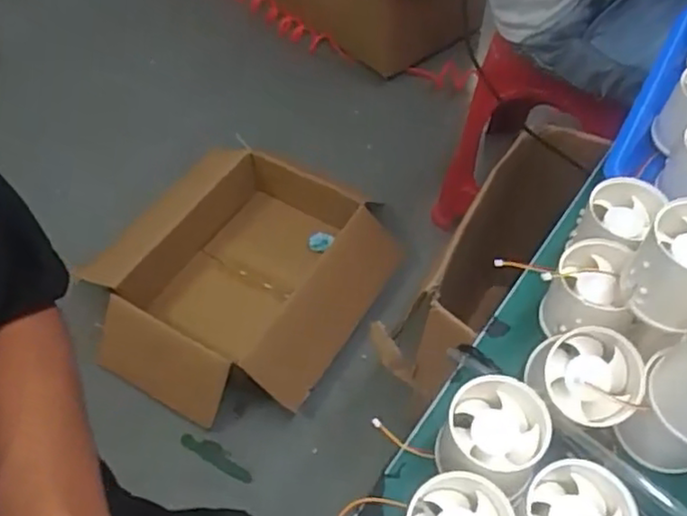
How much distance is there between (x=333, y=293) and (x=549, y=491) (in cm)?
91.4

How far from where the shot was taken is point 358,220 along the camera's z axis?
1306 mm

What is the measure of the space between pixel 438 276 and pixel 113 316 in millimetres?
631

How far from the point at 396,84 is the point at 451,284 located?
0.923m

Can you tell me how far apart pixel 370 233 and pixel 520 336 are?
87.3 cm

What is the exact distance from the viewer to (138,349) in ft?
3.810

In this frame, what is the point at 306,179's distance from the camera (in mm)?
1327

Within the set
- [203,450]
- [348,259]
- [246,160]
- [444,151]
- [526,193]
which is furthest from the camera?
[444,151]

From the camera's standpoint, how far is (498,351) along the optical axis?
16.12 inches

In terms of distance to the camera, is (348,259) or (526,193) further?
(348,259)

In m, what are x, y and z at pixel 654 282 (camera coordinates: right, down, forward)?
(0.163, 0.013, 0.347)

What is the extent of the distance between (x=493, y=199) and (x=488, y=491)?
64.5 centimetres

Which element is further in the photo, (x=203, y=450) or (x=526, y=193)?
(x=203, y=450)

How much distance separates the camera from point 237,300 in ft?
4.251

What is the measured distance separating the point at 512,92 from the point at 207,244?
67.6 cm

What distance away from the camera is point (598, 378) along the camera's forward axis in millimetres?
355

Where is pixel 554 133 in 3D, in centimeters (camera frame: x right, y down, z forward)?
(30.9, -18.2, 97.6)

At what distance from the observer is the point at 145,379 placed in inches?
45.81

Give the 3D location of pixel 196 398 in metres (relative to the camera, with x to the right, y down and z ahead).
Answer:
(-0.248, 0.236, 1.134)

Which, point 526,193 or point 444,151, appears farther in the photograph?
point 444,151

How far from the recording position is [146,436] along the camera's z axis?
3.749ft

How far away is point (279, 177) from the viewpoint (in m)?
1.382

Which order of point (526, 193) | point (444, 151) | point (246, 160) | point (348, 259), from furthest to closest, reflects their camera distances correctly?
point (444, 151)
point (246, 160)
point (348, 259)
point (526, 193)
